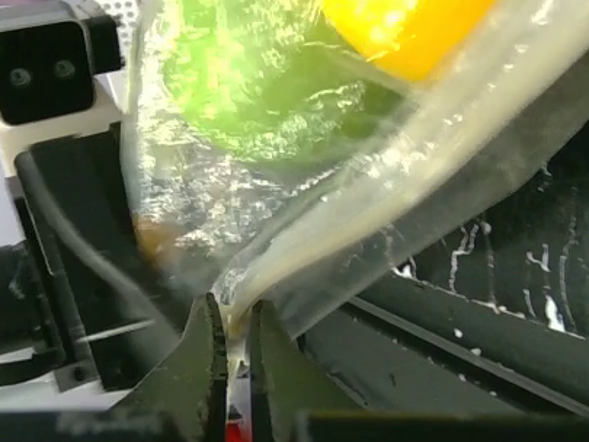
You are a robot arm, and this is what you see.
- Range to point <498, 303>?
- ~25.4 centimeters
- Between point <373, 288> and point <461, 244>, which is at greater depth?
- Point <373, 288>
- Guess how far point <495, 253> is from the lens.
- ~24.9 centimeters
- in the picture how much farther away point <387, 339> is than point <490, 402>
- ~8.3 centimeters
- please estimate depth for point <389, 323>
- ~35.7 centimeters
